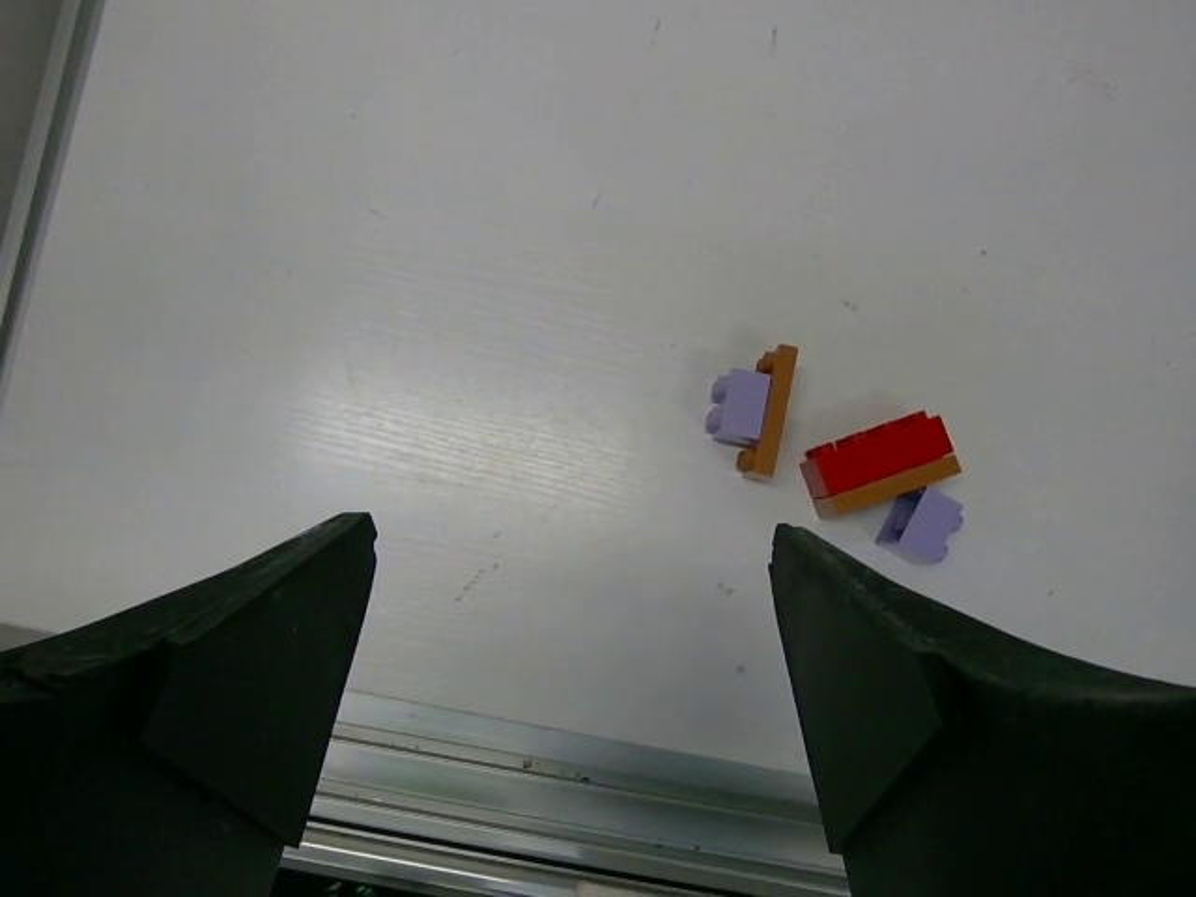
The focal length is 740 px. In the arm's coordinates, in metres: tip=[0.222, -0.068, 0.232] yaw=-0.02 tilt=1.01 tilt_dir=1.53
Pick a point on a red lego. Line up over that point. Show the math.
Red lego: at (879, 453)
Spot straight below the gripper: (579, 543)
Gap right in the image ≈ 0.141 m
Gap up in the image ≈ 0.042 m
Image right, in the arm's axes = (cos(yaw), sin(yaw)) = (cos(-0.02), sin(-0.02)) = (1.000, -0.020)
Image up, in the arm's axes = (-sin(yaw), cos(yaw)) = (0.020, 1.000)
Move = gap right × image right + gap up × image up = 0.141 × (1.000, -0.020) + 0.042 × (0.020, 1.000) = (0.142, 0.039) m
Target = tip + move = (0.222, -0.068) + (0.142, 0.039) = (0.364, -0.029) m
Length of the move = √(0.142² + 0.039²) = 0.147 m
Lined up before the move (within 0.02 m)? 0.147 ≥ 0.02, so no
